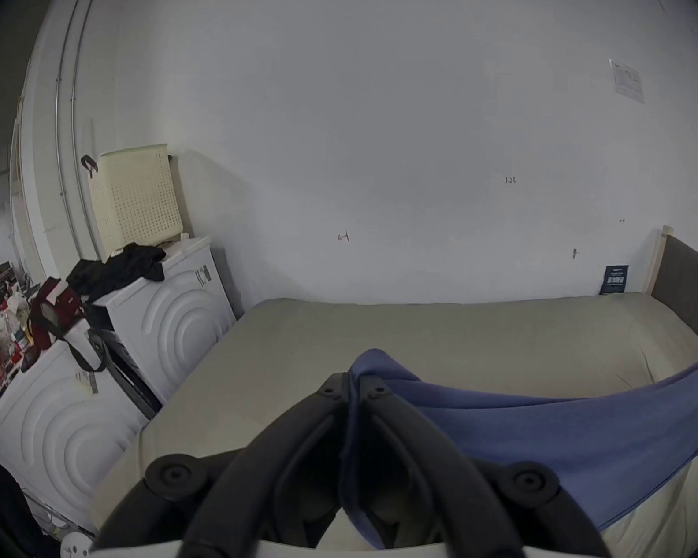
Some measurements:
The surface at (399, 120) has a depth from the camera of 72 cm.
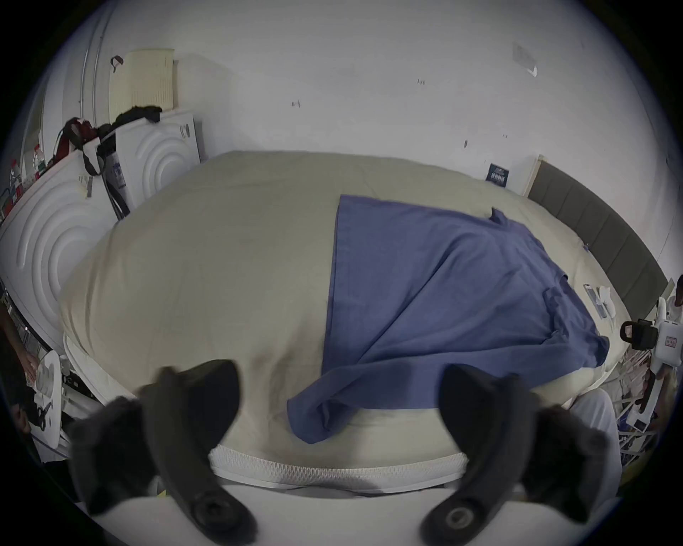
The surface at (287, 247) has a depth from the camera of 33 cm.
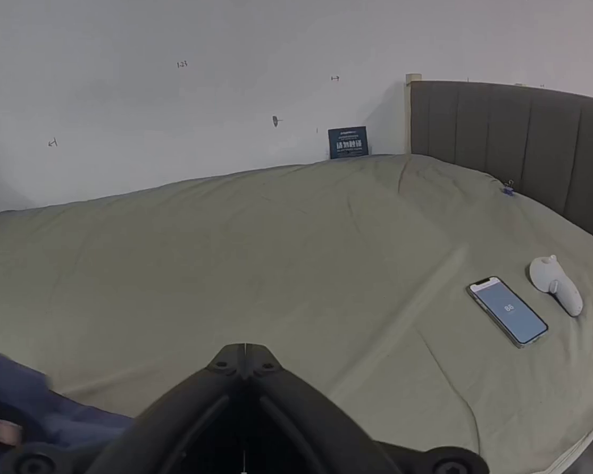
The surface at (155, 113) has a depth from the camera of 103 cm.
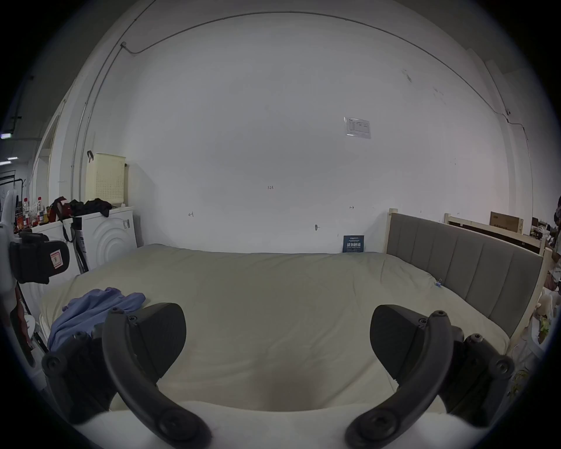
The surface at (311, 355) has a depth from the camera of 34 cm.
